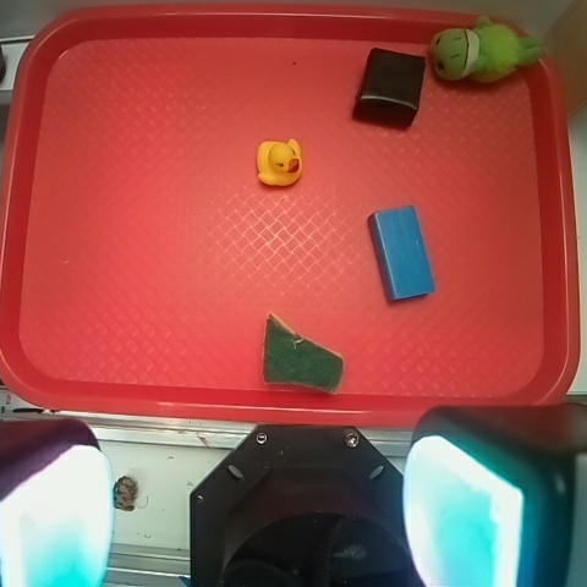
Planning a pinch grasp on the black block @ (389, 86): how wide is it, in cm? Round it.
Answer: About 4 centimeters.
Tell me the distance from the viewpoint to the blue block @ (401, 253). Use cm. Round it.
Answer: About 26 centimeters.
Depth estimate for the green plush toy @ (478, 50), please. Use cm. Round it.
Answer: About 26 centimeters.
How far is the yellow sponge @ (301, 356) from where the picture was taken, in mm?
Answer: About 246 millimeters.
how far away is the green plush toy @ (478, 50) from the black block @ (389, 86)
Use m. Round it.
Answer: About 0.07 meters.
